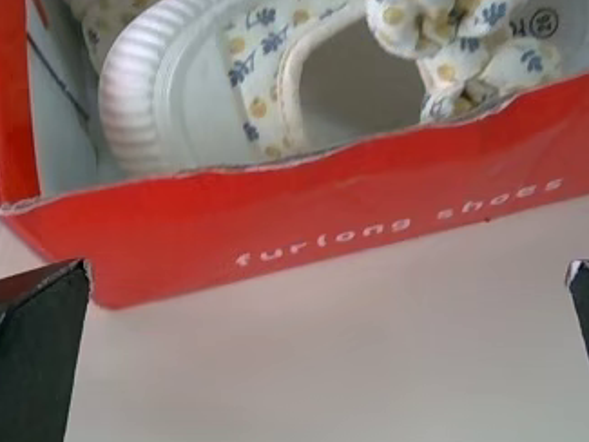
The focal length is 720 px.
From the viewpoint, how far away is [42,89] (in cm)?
20.1

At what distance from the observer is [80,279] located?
9.7cm

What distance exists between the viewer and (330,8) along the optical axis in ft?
0.57

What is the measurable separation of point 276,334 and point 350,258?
3.2 cm

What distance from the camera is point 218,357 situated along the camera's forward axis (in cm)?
20.3

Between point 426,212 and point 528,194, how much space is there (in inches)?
1.18

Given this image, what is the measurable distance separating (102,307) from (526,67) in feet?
0.44

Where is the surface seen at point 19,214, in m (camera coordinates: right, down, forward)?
(-0.060, -0.001, 0.153)

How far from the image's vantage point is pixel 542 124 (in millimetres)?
167

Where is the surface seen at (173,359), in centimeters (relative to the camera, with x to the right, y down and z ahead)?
(-3.5, 4.0, 20.5)

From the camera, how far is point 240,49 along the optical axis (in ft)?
0.58

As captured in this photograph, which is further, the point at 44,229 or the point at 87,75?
the point at 87,75

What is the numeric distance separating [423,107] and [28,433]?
127 millimetres

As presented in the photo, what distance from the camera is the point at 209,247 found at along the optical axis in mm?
188

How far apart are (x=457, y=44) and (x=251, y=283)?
92 millimetres

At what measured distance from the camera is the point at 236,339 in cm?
20.4

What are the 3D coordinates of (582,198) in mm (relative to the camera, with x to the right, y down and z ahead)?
(84, -6, 212)

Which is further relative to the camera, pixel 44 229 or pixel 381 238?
pixel 381 238

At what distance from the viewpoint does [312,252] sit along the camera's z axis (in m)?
0.21

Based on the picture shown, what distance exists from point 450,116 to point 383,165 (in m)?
0.02

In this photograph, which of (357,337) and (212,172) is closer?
(212,172)
